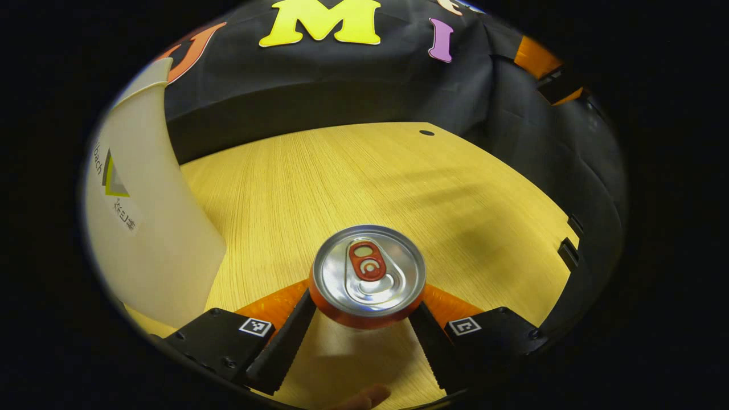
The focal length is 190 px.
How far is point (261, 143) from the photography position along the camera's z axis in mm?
430

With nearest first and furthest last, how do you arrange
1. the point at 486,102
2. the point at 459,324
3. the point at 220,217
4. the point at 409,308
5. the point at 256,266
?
the point at 459,324
the point at 409,308
the point at 256,266
the point at 220,217
the point at 486,102

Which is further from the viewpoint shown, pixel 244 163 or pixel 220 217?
pixel 244 163

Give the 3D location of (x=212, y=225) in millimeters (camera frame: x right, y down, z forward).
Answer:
(-183, 22, 165)

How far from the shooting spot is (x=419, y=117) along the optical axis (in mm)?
609

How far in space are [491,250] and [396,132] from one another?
465 mm

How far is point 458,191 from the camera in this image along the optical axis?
11.85 inches

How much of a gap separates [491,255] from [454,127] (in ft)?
2.42

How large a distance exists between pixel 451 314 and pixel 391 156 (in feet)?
1.21

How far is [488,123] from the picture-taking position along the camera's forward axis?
623 millimetres

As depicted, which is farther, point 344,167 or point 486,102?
point 486,102

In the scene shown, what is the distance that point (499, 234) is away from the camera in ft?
0.72

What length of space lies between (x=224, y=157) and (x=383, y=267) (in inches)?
20.88

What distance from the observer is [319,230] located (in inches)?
8.98

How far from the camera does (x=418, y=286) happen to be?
0.279 feet

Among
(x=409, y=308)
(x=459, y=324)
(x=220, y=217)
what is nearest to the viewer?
(x=459, y=324)

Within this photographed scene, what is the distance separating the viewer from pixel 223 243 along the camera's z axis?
7.21 inches

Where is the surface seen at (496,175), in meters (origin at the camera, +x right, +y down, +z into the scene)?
(0.354, -0.105, 0.384)

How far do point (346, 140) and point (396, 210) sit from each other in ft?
0.96

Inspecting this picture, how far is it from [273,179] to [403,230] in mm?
249

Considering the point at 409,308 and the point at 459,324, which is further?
the point at 409,308

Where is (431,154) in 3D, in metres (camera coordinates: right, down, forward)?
(0.171, -0.158, 0.417)

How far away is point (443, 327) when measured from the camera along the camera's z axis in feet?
0.23
